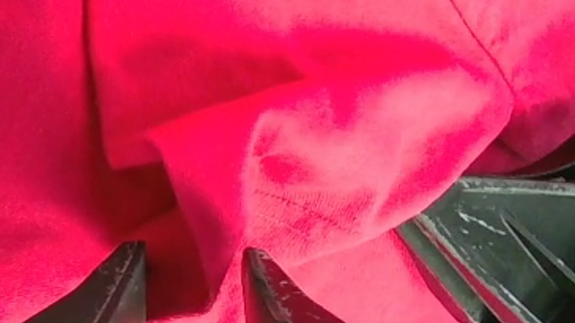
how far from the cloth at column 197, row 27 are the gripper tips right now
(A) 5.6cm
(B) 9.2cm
(A)
